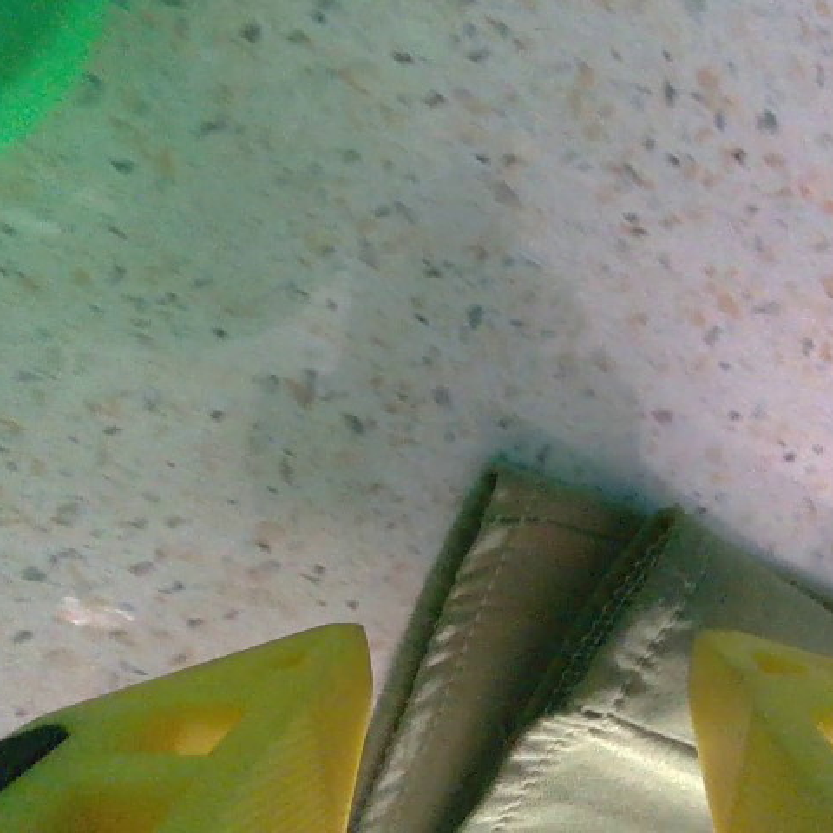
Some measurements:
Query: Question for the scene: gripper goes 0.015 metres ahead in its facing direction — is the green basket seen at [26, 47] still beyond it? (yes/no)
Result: Yes
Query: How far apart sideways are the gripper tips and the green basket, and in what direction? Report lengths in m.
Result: Left: 0.063 metres
